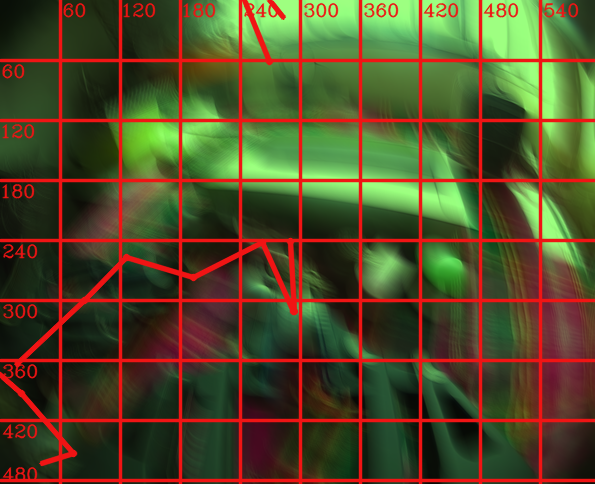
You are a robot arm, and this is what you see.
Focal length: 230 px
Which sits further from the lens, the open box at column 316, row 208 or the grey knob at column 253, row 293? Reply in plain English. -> The open box.
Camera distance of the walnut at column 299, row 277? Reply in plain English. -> That's 126 mm.
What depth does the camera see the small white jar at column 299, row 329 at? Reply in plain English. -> Around 103 mm.
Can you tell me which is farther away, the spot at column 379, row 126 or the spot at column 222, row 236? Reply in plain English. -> the spot at column 379, row 126
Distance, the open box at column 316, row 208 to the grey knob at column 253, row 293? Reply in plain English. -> I get 82 mm.
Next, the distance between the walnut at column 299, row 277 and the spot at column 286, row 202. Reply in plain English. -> approx 75 mm
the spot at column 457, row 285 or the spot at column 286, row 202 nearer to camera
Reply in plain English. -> The spot at column 457, row 285 sits closer.
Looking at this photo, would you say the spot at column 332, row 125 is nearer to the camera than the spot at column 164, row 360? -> no
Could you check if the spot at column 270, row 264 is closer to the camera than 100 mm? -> no
